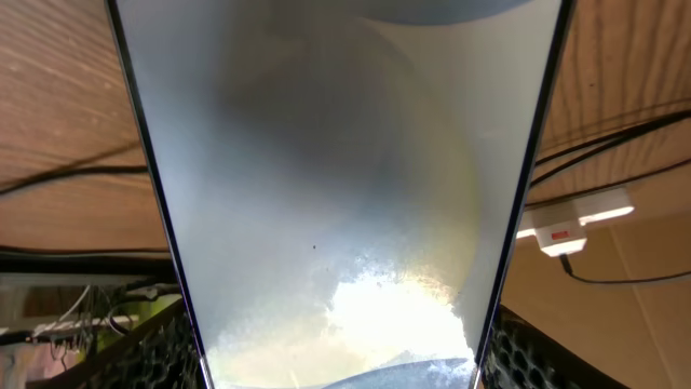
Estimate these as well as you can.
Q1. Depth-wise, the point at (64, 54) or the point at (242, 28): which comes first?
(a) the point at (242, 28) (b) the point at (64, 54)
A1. a

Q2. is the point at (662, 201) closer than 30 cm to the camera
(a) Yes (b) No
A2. b

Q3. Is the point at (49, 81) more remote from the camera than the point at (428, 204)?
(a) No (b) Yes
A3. b

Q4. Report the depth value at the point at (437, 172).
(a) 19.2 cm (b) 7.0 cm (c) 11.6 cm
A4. b

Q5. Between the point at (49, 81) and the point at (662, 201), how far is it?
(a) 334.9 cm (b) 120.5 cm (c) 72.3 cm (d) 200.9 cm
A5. c

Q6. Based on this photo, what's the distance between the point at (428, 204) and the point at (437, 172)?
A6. 0.7 cm

